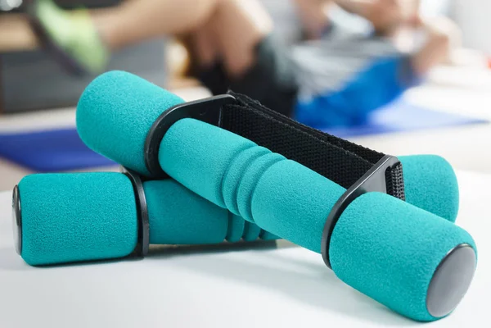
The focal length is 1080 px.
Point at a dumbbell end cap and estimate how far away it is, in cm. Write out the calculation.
Position in the image: (451, 280)
Endpoints: (433, 316), (469, 244)
Span in pixels = sqrt((469 - 433)**2 + (316 - 244)**2) = 80 px
Physical span ~ 4.2 cm
Distance from the camera = focal length * physical span / span in pixels = 1080 * 4.2 / 80 = 56.7 cm
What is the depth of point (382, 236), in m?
0.578
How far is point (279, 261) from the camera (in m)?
0.668
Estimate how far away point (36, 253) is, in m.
0.645
